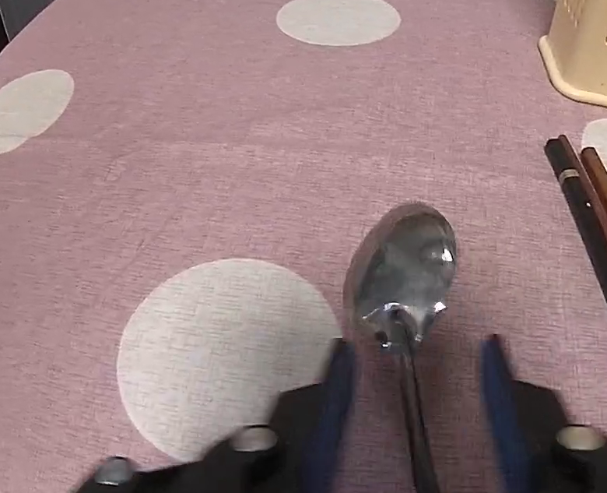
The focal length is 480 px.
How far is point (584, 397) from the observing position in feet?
0.400

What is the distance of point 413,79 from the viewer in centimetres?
21.4

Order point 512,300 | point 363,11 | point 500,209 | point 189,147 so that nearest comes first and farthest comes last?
point 512,300 → point 500,209 → point 189,147 → point 363,11

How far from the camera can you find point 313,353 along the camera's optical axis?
0.139 metres

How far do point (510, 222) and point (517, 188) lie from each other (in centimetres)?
1.8

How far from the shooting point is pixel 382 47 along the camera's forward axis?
0.231 m

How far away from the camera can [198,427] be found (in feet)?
0.418

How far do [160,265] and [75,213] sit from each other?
1.94 inches

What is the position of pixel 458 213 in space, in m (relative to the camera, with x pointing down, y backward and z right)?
(-0.012, -0.166, 0.056)

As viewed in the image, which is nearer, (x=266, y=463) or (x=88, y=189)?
(x=266, y=463)

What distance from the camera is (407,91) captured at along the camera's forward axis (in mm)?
208

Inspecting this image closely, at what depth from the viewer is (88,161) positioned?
191mm

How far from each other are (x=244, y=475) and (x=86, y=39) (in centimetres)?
27.5

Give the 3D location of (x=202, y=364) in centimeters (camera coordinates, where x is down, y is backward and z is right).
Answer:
(3.5, -13.9, -3.1)

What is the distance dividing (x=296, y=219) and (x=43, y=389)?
0.349 feet

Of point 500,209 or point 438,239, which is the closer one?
point 438,239

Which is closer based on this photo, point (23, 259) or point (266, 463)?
point (266, 463)

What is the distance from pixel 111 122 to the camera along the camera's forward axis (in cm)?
20.5

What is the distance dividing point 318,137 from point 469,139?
0.209ft

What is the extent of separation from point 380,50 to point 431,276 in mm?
146

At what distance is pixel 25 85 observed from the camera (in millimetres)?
232

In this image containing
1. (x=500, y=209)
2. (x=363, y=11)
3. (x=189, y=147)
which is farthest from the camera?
(x=363, y=11)

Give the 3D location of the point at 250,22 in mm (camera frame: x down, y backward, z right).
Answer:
(-125, -251, -35)
